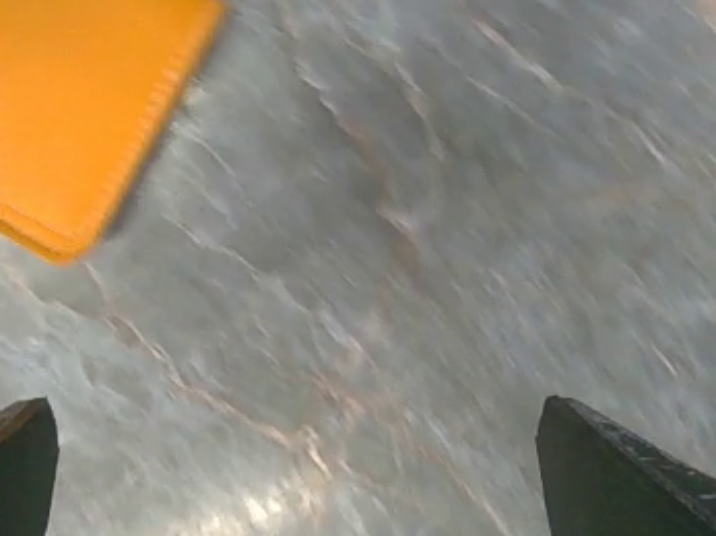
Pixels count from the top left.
1. Depth of pixel (27,254) from the viewer? Round it. Tell me briefly.
Somewhere near 23 cm.
2. From the camera, how far is pixel (296,339)? Round it. Tell me briefly.
Close to 24 cm.
3. Quick one: depth of pixel (438,3)? Round it. Tell me briefly.
Looks like 24 cm.
4. What distance separates pixel (285,229) from the camera? Round it. Tell me briefly.
Looks like 24 cm.
5. What's the camera's distance to pixel (380,376)? Round it. Tell me briefly.
About 25 cm from the camera.
6. Find the real distance, not the image one, between pixel (467,330) and pixel (380,376). Round it. Tell me briefly.
Best guess: 3 cm.
7. How far is pixel (197,376) from where the picture was taken? Round it. Tell me briefly.
24 cm from the camera.
8. Estimate, in the real 3D scene, the distance from pixel (296,339) to pixel (285,229). Round it. Tell me briefly.
Best guess: 3 cm.
